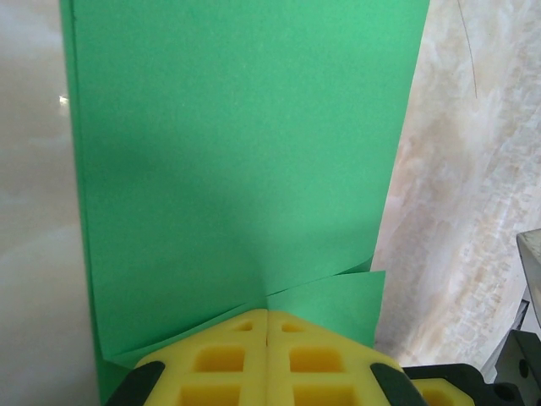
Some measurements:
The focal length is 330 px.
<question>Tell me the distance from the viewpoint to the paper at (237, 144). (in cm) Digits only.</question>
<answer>7.1</answer>
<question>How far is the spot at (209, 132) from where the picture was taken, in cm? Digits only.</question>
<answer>6.6</answer>
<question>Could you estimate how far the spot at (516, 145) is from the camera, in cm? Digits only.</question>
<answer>22.0</answer>
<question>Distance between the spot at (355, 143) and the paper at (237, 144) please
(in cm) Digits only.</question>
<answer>4.3</answer>
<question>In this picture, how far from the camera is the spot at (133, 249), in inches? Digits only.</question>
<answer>2.5</answer>
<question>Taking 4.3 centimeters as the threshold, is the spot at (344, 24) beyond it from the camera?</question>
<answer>Yep.</answer>
